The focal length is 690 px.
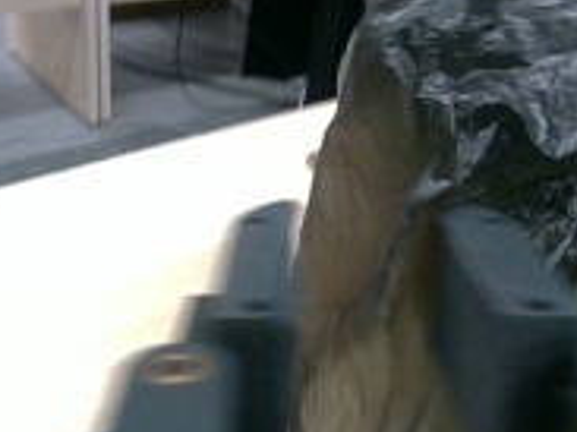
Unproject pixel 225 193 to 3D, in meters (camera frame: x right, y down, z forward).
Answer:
(-0.043, -0.015, 0.476)

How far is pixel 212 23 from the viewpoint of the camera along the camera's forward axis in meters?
2.492

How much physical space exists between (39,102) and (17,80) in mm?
150

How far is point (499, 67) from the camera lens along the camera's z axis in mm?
136

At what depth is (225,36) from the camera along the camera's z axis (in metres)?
2.411

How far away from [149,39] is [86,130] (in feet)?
2.149

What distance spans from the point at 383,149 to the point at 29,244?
32.0 cm

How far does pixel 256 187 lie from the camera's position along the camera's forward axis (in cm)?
48.9

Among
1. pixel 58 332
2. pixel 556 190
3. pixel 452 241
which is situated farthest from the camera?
pixel 58 332

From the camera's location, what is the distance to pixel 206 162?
0.506 metres

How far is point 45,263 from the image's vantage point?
392mm

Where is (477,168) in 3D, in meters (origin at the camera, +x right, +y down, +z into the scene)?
(0.034, -0.008, 0.120)

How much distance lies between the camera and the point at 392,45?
137 millimetres

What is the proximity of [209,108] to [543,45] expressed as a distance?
6.181 feet

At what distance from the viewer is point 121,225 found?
1.414ft

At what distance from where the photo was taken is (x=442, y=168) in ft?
0.395

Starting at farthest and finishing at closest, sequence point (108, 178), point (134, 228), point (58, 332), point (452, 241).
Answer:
point (108, 178) > point (134, 228) > point (58, 332) > point (452, 241)

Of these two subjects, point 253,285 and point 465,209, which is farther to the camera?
point 465,209

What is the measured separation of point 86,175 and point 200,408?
428 millimetres

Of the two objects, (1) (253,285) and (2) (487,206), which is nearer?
(1) (253,285)

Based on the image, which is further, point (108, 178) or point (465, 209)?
point (108, 178)

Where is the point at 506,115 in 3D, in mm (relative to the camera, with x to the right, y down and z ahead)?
(40, -19, 124)

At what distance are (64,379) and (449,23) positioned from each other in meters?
0.259
